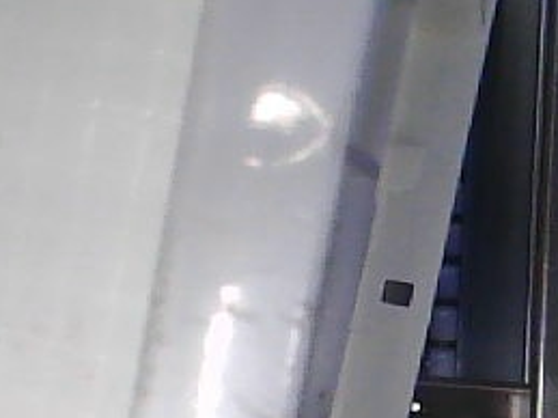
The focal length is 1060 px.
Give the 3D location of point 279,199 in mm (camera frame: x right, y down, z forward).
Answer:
(0, -1, 94)

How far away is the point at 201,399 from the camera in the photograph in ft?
0.307

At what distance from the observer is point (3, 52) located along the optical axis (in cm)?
34.4

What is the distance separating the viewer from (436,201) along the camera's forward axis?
24.8cm

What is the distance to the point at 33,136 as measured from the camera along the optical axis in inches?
13.42

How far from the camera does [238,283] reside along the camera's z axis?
94 mm

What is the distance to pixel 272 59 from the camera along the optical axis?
0.096 meters

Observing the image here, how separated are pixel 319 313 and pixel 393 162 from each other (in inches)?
6.15

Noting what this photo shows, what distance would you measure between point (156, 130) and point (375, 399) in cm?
12.4

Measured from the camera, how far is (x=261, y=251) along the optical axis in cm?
9.4

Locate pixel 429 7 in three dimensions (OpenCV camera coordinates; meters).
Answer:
(0.035, -0.047, 0.259)

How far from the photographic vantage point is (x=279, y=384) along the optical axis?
9.3 centimetres

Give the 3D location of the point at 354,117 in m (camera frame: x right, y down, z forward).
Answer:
(0.007, -0.008, 0.096)

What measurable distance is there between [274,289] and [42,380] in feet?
0.837

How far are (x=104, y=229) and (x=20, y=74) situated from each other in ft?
0.194

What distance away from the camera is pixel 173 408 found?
94mm

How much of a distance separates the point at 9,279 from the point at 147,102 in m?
0.073
